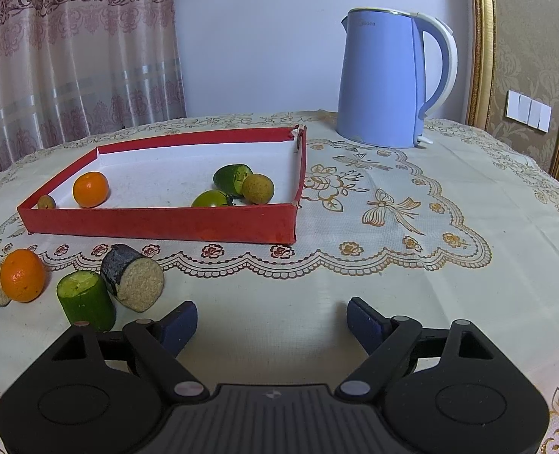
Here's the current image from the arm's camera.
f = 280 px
Operator: If I drew a straight line from pixel [122, 323] to pixel [71, 165], how long would it be? [centimeters] Digits only.
Robot: 28.5
Operator: dist pixel [240, 309] to pixel [168, 15]? [centimeters] Digits only.
Robot: 138.9
Operator: Report the depth value at pixel [240, 309]. [centimeters] Digits only.
Robot: 16.1
Operator: how far is pixel [115, 289] from pixel [71, 218] in real life
[centimeters] Digits only.
Robot: 12.4
Operator: Let me know the depth of pixel [168, 15]. [centimeters] Digits only.
Robot: 96.2
Operator: how far away is pixel [326, 231] from the camera in this shot
[centimeters] Digits only.
Robot: 22.4
Operator: Along the viewing direction, how far away is pixel [115, 289]? [centimeters] Digits only.
Robot: 14.0
Operator: Depth estimate for pixel [122, 323], please. [centimeters] Digits only.
Robot: 14.7
